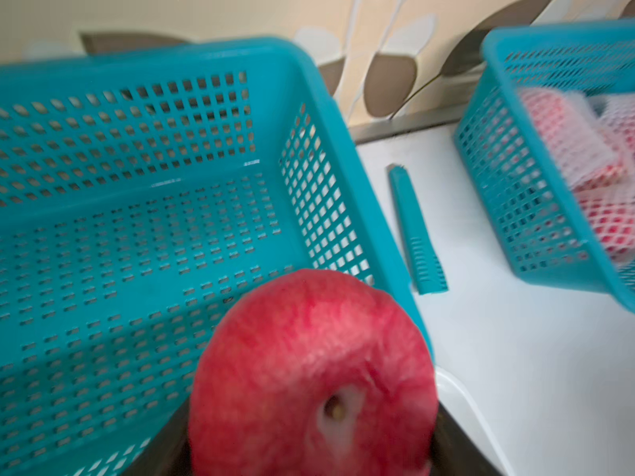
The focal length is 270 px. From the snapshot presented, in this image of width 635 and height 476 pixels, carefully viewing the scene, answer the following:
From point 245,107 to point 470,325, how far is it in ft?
0.967

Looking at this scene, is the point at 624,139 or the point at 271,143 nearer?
the point at 271,143

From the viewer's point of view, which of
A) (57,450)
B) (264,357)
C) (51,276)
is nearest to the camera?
(264,357)

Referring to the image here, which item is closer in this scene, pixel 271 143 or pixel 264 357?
pixel 264 357

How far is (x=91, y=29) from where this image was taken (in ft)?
0.528

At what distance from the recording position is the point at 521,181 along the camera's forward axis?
25.7 centimetres

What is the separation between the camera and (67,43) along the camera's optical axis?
6.38 inches

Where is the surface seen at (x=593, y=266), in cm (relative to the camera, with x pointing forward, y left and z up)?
(20.5, -20.8, -2.0)

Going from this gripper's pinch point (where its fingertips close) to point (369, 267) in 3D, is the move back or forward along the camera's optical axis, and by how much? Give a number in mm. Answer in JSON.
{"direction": "forward", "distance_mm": 82}

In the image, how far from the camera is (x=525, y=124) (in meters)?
0.229

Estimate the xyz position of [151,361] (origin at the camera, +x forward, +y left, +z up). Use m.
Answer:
(0.214, 0.136, -0.095)

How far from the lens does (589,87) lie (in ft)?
1.164

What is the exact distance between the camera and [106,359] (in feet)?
0.685

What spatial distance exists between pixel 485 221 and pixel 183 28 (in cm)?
34.1

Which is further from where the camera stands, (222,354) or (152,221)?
(152,221)

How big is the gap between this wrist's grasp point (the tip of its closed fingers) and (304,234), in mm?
169

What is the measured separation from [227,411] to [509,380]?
0.314m

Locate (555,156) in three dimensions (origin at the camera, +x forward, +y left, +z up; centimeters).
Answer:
(26.2, -23.0, 7.4)

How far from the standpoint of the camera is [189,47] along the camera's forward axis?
18.7 cm

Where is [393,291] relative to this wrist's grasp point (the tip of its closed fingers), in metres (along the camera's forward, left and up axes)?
(0.067, -0.048, 0.020)

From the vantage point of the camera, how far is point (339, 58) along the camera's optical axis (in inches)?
9.74

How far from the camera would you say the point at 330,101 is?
19.7 centimetres

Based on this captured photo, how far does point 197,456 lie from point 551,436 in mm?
349

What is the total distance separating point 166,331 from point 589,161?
406mm

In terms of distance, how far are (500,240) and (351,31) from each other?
0.259m

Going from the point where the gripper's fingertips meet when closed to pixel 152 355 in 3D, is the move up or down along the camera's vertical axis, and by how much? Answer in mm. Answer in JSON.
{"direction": "down", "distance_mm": 40}

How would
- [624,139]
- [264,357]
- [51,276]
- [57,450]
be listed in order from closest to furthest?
1. [264,357]
2. [57,450]
3. [51,276]
4. [624,139]
